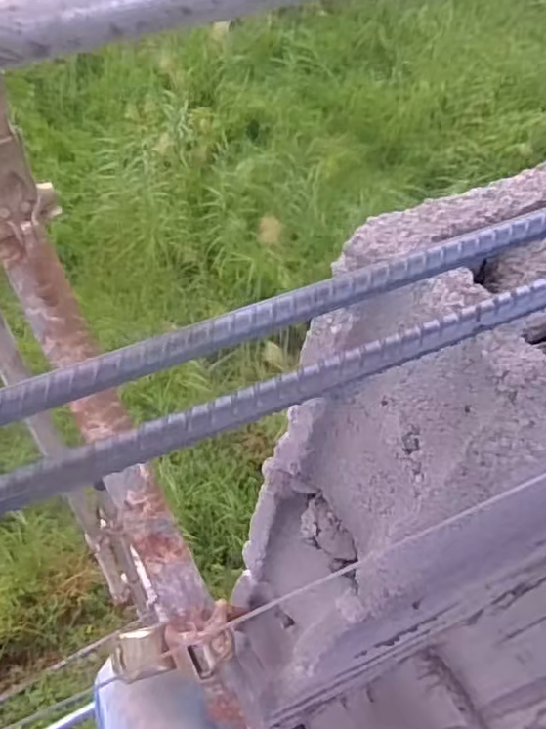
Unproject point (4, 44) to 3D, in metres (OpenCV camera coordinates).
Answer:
(-0.170, -0.199, 0.409)

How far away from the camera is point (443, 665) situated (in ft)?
4.94

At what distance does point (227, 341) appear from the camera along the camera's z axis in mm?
195

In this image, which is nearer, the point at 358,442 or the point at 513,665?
the point at 358,442

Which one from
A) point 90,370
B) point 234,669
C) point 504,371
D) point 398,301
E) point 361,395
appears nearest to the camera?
point 90,370

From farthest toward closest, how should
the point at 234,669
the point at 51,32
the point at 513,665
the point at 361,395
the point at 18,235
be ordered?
the point at 513,665 > the point at 234,669 > the point at 18,235 > the point at 51,32 > the point at 361,395

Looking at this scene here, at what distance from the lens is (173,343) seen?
0.19m

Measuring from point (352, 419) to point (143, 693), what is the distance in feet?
1.60

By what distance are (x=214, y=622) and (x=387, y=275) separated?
19.54 inches

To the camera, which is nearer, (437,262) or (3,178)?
(437,262)

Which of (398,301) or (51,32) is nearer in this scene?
(398,301)

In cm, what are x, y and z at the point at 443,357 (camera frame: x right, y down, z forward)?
(6.9, -0.2, 27.4)

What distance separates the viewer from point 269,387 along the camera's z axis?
18.4cm

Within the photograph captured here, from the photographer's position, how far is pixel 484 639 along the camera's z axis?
1.29 m

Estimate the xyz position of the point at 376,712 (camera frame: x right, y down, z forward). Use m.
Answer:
(0.326, 1.106, 1.977)

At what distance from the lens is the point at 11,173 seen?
0.55 metres

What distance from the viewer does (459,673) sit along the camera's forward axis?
1.44 meters

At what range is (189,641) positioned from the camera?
0.59m

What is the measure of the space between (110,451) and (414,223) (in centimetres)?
18.1

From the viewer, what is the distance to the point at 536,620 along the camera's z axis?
1.12 metres

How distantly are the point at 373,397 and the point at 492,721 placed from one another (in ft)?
4.51

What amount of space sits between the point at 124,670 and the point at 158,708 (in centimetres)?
8.0

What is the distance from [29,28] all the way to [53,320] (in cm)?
23.7
